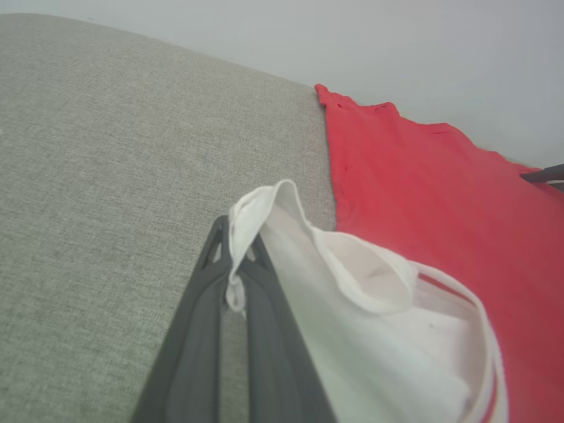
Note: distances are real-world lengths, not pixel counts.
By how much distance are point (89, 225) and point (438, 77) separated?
23.88 inches

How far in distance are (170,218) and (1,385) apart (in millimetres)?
104

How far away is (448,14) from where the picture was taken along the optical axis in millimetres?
466

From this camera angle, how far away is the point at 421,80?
1.784 feet

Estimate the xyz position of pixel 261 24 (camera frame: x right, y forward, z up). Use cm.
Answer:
(-3.5, 48.0, 32.2)

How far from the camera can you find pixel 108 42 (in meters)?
0.291

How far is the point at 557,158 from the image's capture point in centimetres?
64.7

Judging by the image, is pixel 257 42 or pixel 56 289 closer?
pixel 56 289

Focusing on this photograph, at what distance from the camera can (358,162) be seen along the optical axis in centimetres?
26.2

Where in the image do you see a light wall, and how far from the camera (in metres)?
[402, 47], 0.502 metres

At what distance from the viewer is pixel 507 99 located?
0.562 metres

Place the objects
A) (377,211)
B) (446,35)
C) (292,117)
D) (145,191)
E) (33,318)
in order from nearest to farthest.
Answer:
(33,318)
(145,191)
(377,211)
(292,117)
(446,35)

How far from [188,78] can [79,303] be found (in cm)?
24.0

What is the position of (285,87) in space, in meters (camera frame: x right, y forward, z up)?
(0.004, 0.342, 0.149)

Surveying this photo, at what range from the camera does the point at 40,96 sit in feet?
0.645

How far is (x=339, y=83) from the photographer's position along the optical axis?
0.550 metres

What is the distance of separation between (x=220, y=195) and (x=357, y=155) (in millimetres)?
142

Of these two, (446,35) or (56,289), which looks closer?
(56,289)
